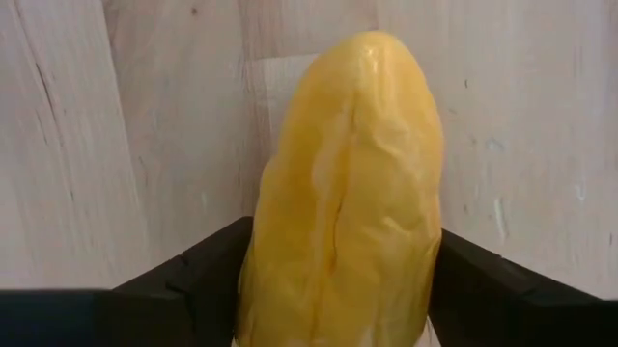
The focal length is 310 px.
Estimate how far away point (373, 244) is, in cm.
6.7
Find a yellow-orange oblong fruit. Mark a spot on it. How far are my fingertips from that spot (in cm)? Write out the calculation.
Where the fingertips would meet: at (336, 229), depth ≈ 10.9 cm
Yellow-orange oblong fruit: at (340, 193), depth ≈ 6.9 cm
Forward = object depth - fingertip depth = 6.9 - 10.9 = -4.0 cm
Right of the fingertips ≈ -0.3 cm
Down from the fingertips ≈ -1.5 cm
Straight-line distance = sqrt(forward^2 + right^2 + down^2) = sqrt((-4.0)^2 + (-0.3)^2 + (-1.5)^2) = 4.3 cm
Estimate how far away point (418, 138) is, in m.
0.07
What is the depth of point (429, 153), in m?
0.07
